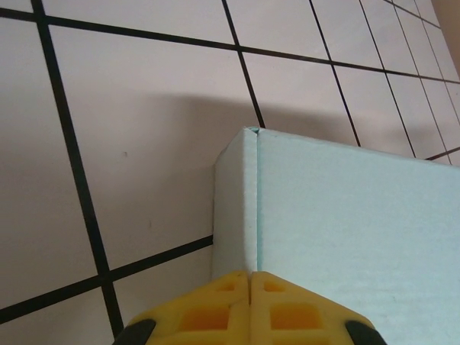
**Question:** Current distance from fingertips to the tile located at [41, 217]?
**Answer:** Approx. 0.071 m

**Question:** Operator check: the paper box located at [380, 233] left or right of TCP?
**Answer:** Right

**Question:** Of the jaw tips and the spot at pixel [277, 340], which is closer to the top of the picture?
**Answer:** The jaw tips

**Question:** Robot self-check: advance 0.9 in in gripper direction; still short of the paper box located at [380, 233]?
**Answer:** Yes

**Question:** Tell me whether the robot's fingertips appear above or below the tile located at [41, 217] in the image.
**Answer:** Below

